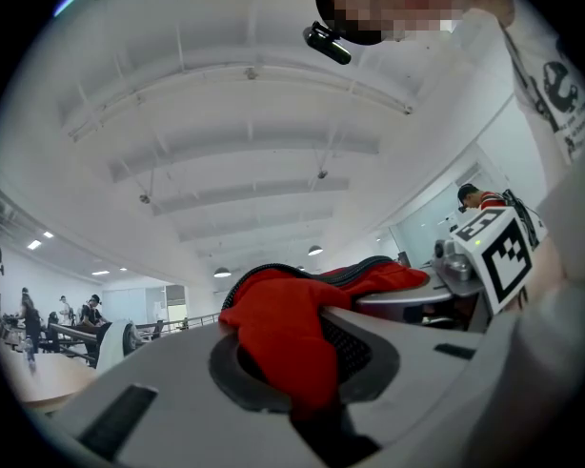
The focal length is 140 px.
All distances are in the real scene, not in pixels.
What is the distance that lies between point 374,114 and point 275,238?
16.644 ft

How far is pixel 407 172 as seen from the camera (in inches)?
95.86

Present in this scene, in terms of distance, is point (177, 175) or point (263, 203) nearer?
point (177, 175)

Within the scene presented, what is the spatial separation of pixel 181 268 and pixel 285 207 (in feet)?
13.854

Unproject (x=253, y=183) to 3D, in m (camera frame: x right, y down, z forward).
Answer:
(-0.951, -1.237, 3.375)

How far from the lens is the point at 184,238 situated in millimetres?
4321

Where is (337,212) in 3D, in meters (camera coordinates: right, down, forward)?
(1.700, -0.829, 5.224)

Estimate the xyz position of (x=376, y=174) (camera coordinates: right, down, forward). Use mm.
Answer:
(2153, -1529, 3209)

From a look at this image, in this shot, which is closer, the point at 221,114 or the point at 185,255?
the point at 221,114

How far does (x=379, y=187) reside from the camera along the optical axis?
127.97 inches

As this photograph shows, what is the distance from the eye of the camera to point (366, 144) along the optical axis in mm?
2789

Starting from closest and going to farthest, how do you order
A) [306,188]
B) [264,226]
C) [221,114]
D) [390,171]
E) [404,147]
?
1. [221,114]
2. [404,147]
3. [390,171]
4. [306,188]
5. [264,226]

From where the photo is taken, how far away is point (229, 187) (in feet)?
10.736

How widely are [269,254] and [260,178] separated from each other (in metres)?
4.211

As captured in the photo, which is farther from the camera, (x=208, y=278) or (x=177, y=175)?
(x=208, y=278)

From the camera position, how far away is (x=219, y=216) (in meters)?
4.133

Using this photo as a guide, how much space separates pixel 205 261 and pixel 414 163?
7904 mm

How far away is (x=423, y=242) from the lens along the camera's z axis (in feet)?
12.805

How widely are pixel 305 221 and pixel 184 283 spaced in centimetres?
502.8

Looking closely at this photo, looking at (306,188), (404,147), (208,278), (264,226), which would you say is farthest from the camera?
(208,278)

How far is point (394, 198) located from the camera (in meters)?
2.924

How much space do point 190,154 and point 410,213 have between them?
21.032 feet

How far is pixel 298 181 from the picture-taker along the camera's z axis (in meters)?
3.638
